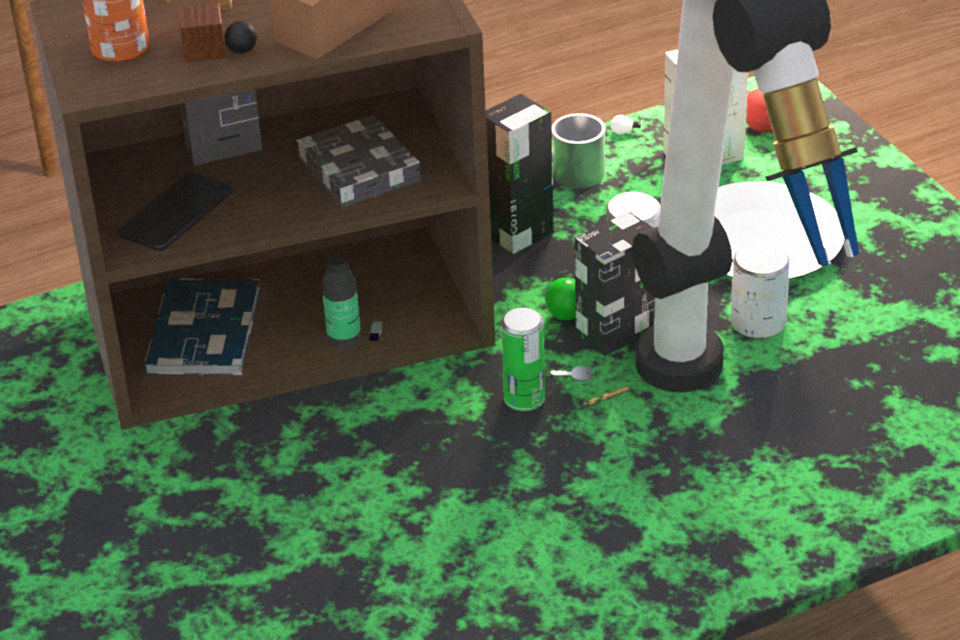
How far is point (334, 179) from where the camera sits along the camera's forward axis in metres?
2.70

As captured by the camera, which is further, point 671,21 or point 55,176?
point 671,21

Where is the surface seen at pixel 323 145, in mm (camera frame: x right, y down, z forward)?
(-201, -224, 2760)

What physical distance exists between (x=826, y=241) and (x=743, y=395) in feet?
1.12

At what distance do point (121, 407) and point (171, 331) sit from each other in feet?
0.54

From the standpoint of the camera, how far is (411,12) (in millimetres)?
2617

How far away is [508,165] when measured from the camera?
2.94 meters

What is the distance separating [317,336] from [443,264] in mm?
225

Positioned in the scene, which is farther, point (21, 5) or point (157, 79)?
point (21, 5)

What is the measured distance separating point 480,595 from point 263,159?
26.09 inches

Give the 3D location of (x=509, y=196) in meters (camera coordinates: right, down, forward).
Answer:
(0.041, -0.170, 2.972)

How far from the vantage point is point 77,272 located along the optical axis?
13.437ft

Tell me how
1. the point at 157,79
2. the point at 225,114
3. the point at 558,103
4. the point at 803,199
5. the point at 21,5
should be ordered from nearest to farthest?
the point at 803,199
the point at 157,79
the point at 225,114
the point at 21,5
the point at 558,103

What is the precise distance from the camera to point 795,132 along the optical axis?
7.607ft

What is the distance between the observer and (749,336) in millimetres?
2860

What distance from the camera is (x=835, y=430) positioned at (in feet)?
8.91

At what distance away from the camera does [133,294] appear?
2962 millimetres
